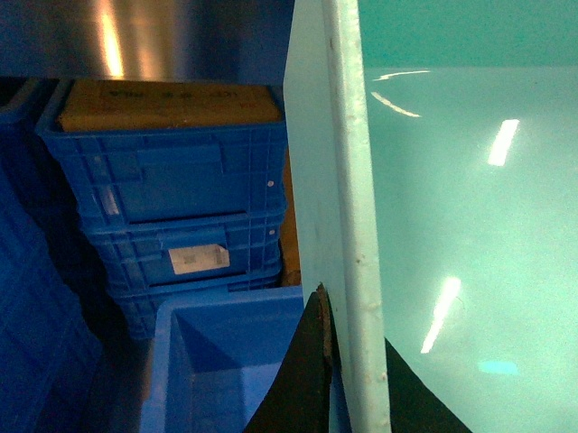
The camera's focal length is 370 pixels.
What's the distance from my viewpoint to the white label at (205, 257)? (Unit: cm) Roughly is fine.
It's 63 cm away.
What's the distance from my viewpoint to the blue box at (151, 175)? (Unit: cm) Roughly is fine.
It's 50 cm away.
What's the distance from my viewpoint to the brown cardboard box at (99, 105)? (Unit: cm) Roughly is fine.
It's 49 cm away.
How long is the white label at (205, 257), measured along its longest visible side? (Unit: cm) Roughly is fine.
9 cm, roughly.
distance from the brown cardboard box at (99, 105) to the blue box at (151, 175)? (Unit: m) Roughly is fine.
approx 0.11 m
